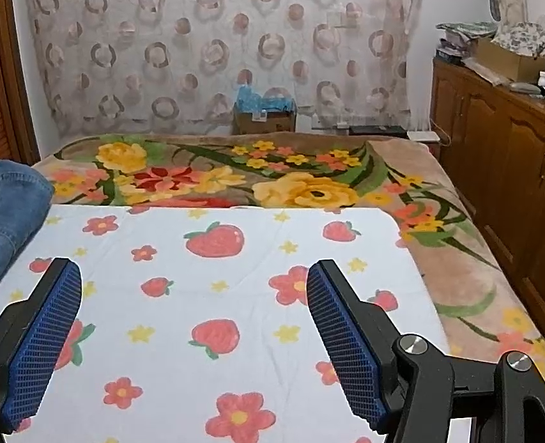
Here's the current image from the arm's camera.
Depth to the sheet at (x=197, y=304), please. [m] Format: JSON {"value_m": 0.45}
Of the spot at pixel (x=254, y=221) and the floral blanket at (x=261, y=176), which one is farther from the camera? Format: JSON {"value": "floral blanket at (x=261, y=176)"}
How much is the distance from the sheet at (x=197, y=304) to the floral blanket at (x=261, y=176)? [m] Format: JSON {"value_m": 0.93}
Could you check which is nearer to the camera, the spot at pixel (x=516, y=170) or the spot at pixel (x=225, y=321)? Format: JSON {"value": "spot at pixel (x=225, y=321)"}
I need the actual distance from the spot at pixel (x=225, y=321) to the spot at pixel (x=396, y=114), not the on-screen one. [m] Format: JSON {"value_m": 2.13}
